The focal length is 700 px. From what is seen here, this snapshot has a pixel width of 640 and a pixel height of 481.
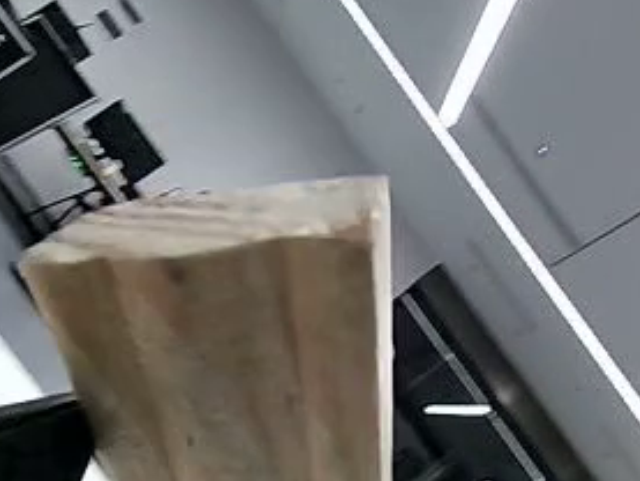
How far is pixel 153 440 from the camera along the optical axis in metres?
0.086

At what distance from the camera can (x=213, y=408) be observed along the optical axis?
0.083m

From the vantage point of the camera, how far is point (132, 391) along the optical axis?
85mm

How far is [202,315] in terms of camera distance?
0.080 metres

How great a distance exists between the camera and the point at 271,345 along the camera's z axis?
0.081 meters

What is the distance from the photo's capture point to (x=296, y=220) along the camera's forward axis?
3.23 inches

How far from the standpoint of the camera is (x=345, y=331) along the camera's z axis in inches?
3.19
